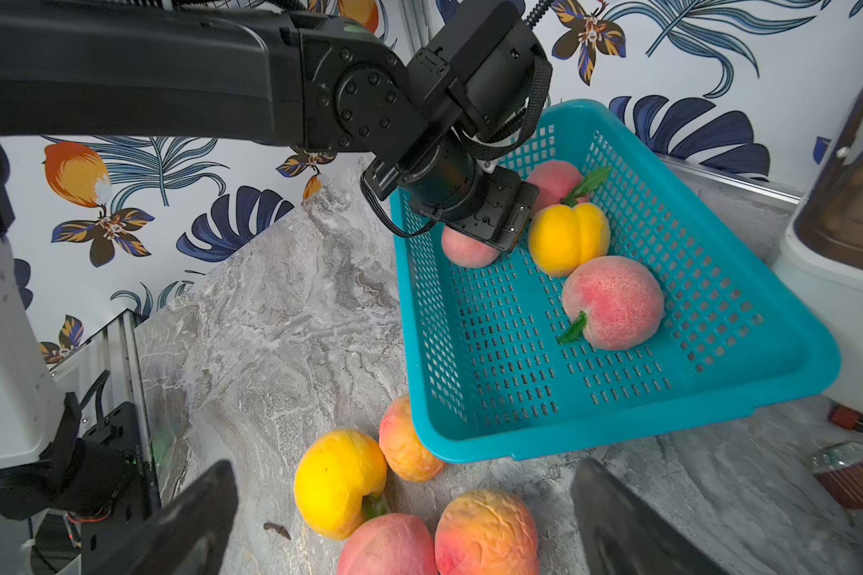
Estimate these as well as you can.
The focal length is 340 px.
Does the direction the gripper faces take it within 4 centimeters of the orange-pink peach at pixel x=465, y=251? Yes or no?
no
Am I, at my fingertips, closer than 12 centimeters to the teal basket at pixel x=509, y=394? Yes or no?
no
From the tips of the fingers, how far forward along the approach axis is the orange-yellow peach at pixel x=414, y=463 (cm)?
12.8
need to line the fingers up with the pink peach at pixel x=611, y=289, which way, left or right?
right
